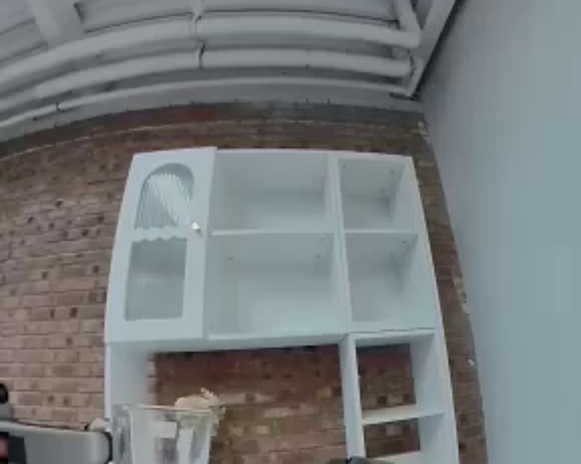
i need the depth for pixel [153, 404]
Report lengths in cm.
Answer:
100.5
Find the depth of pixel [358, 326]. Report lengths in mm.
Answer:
829
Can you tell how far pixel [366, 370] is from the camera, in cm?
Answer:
104.6
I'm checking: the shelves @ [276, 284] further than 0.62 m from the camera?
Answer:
yes
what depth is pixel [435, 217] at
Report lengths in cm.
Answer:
138.1
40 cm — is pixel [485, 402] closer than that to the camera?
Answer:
no
